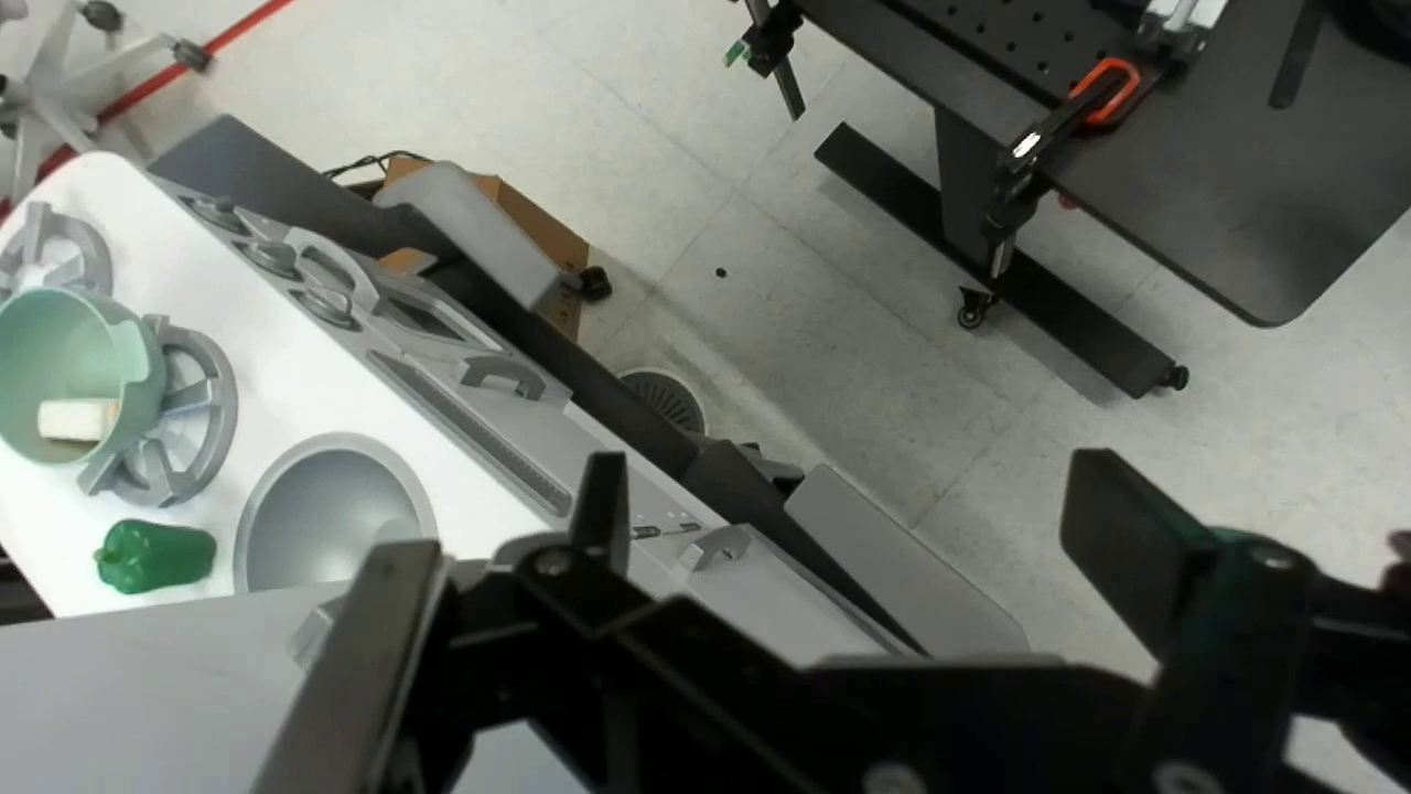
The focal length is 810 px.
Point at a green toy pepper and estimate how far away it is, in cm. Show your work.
Pixel: (154, 555)
Opposite edges: (148, 590), (159, 524)
Span in the image = √((159 - 148)² + (590 - 524)²) = 67 px
Real span ≈ 4.1 cm
Depth = focal length · real span / span in the image = 810 · 4.1 / 67 = 49.6 cm
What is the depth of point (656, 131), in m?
1.500
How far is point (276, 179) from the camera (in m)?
0.766
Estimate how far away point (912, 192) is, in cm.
128.4
